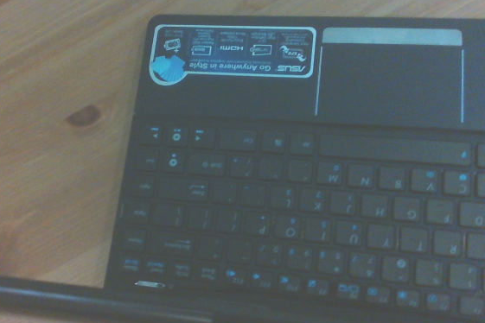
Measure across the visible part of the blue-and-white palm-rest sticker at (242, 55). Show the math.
True span ≈ 10.8 cm
Endpoints: (152, 54), (313, 57)
Span in pixels = √((313 − 152)² + (57 − 54)²) = 161 px
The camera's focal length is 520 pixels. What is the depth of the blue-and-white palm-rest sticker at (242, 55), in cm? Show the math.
Distance from the camera = focal length × true span / span in pixels = 520 × 10.8 / 161 = 34.9 cm
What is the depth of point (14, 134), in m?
0.378
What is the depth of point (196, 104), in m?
0.343
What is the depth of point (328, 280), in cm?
30.6
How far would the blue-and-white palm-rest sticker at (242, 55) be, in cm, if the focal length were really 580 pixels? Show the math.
Distance from the camera = focal length × true span / span in pixels = 580 × 10.8 / 161 = 38.9 cm
